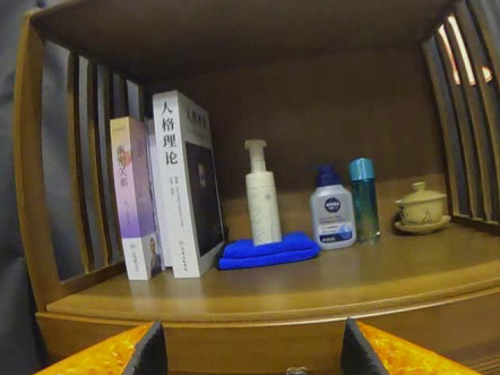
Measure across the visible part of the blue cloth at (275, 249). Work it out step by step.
Physical size: about 12.7 cm
Edge pixels: (219, 258), (314, 243)
Size in pixels = sqrt((314 - 219)^2 + (258 - 243)^2) = 96 px
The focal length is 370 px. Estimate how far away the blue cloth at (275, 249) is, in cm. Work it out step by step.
Depth = focal length * physical size / size in pixels = 370 * 12.7 / 96 = 48.9 cm
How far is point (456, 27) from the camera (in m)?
0.467
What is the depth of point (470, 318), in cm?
25.6
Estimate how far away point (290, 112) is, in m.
0.655
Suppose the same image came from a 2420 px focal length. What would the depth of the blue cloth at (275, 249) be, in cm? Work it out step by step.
Depth = focal length * physical size / size in pixels = 2420 * 12.7 / 96 = 320.1 cm
